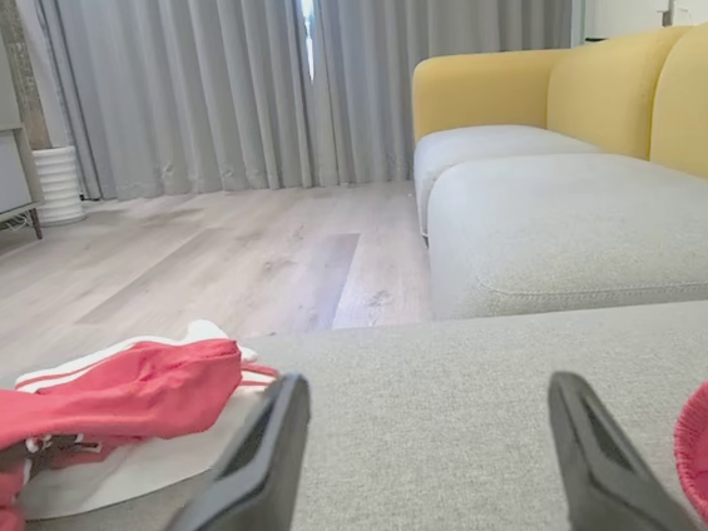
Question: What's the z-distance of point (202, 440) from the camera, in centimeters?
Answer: Its depth is about 32.0 cm.

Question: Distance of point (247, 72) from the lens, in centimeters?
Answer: Around 379.7 cm.

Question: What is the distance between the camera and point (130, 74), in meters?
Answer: Point (130, 74) sits about 3.848 m away.

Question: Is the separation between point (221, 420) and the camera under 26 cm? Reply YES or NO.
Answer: NO.

